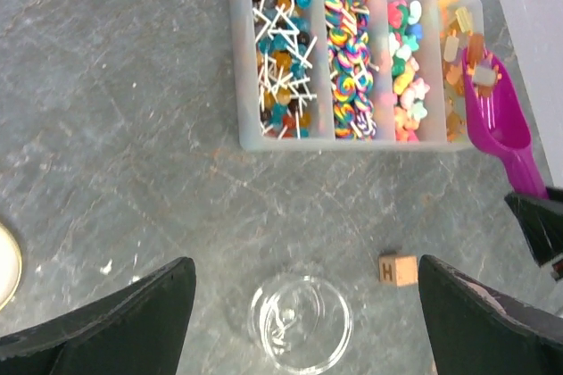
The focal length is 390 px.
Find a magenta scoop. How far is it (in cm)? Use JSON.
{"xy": [497, 124], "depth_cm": 41.2}
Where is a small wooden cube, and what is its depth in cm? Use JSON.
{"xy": [397, 267], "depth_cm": 41.4}
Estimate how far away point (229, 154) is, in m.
0.36
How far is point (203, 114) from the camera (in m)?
0.35
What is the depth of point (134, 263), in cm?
32.3
